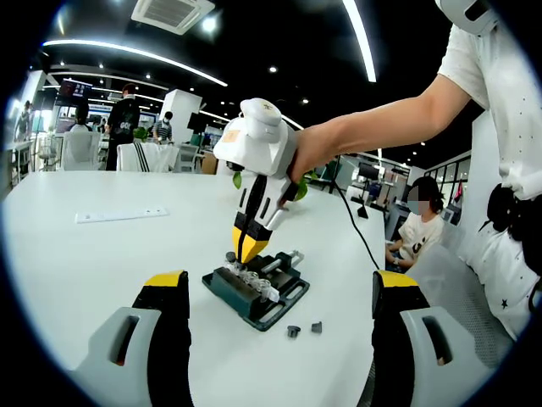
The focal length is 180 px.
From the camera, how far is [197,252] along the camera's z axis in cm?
33.1

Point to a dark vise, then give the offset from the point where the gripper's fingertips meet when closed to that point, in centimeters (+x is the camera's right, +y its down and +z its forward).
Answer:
[273, 303], offset (-0.6, 10.5, 12.1)

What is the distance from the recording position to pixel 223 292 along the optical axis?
0.221 meters

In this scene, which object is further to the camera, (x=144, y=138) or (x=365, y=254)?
(x=144, y=138)

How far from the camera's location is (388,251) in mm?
956

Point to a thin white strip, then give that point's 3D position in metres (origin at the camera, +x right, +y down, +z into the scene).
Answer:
[122, 215], at (-0.410, 0.051, 0.346)

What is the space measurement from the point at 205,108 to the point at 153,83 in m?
2.174

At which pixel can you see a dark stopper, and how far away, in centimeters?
(231, 257), 24.6 centimeters

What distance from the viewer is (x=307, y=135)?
0.728 ft

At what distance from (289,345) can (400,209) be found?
325.0 cm

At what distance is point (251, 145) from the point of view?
0.180 meters

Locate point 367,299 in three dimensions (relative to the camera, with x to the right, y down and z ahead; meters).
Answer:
(0.187, 0.209, 0.282)

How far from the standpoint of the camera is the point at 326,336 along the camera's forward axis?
191mm

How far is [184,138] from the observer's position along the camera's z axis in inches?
183.60

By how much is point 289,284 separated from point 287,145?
0.746ft

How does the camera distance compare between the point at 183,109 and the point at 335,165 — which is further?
the point at 183,109

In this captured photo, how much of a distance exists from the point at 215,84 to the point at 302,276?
17.936ft

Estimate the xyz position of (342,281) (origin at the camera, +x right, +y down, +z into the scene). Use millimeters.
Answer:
(149, 188, 341)

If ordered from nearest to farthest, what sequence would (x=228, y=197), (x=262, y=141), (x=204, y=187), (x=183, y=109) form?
(x=262, y=141) → (x=228, y=197) → (x=204, y=187) → (x=183, y=109)

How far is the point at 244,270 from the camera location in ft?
0.783
